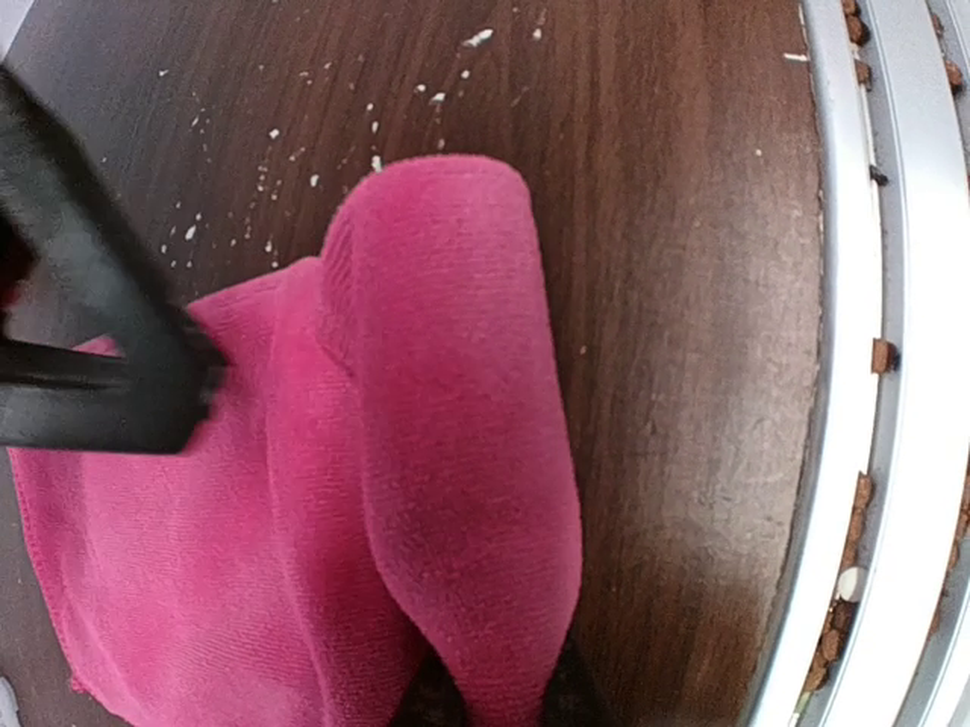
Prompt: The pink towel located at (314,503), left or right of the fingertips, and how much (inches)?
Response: left 1.5 in

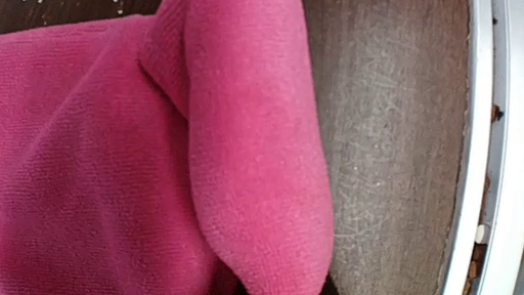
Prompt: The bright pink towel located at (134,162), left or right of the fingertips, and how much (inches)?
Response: left 1.7 in

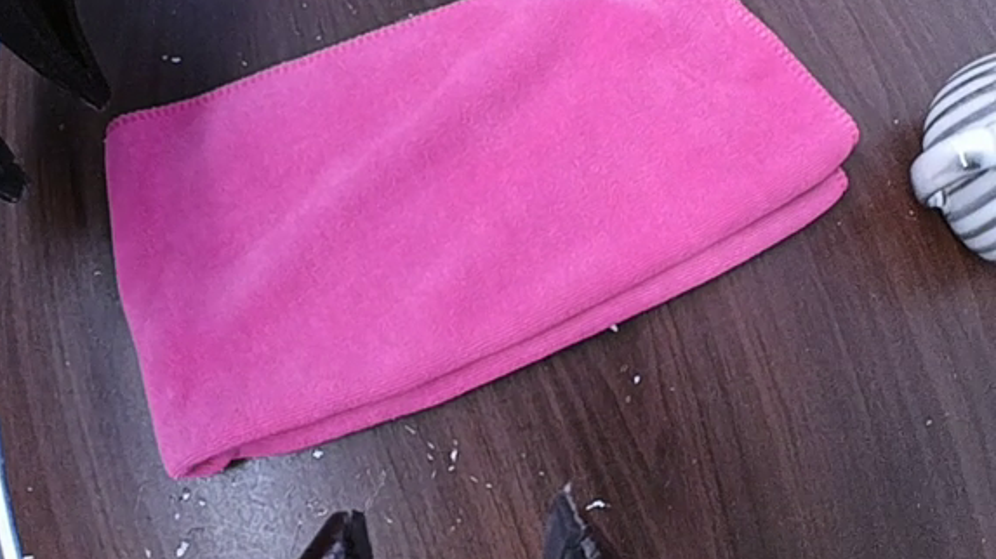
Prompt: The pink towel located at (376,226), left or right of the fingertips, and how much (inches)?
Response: left 1.1 in

